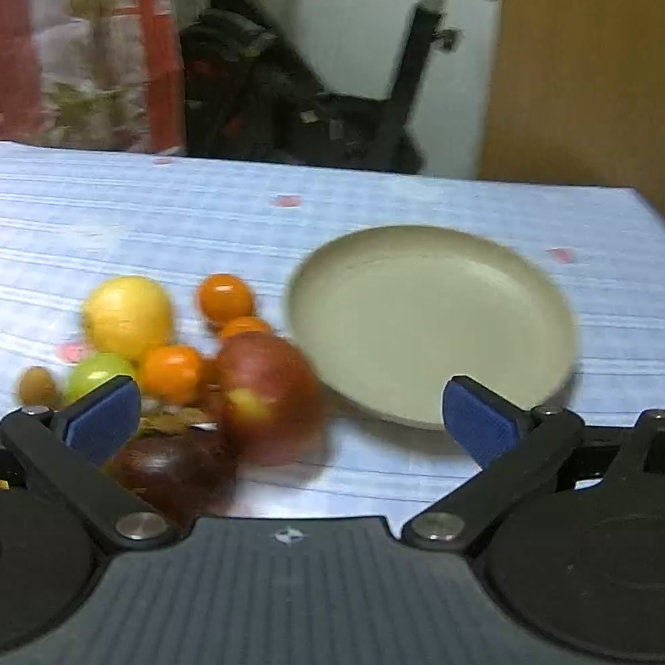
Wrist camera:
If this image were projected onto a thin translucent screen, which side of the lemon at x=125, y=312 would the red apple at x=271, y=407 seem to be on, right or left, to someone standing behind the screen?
Left
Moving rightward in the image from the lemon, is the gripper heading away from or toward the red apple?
Toward
